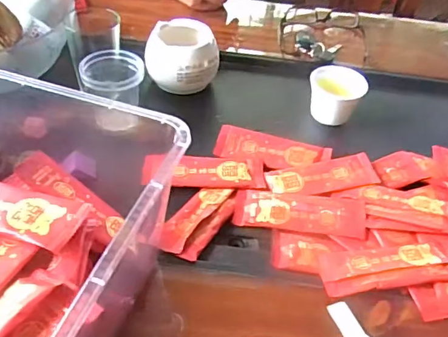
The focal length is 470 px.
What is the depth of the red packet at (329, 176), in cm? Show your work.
Edge pixels: (268, 187), (373, 167)
Real span ≈ 12.2 cm
Span in pixels = sqrt((373 - 268)^2 + (187 - 167)^2) = 107 px
Distance = focal length * real span / span in pixels = 470 * 12.2 / 107 = 53.6 cm
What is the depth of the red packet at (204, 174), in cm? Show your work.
Edge pixels: (142, 170), (263, 173)
Real span ≈ 13.8 cm
Span in pixels = sqrt((263 - 142)^2 + (173 - 170)^2) = 121 px
Distance = focal length * real span / span in pixels = 470 * 13.8 / 121 = 53.6 cm
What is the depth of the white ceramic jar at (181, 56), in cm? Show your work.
Edge pixels: (181, 18), (181, 94)
Real span ≈ 10.7 cm
Span in pixels = 94 - 18 = 76 px
Distance = focal length * real span / span in pixels = 470 * 10.7 / 76 = 66.2 cm
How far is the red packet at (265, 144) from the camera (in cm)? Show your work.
Edge pixels: (218, 133), (330, 158)
Real span ≈ 13.9 cm
Span in pixels = sqrt((330 - 218)^2 + (158 - 133)^2) = 115 px
Distance = focal length * real span / span in pixels = 470 * 13.9 / 115 = 56.8 cm
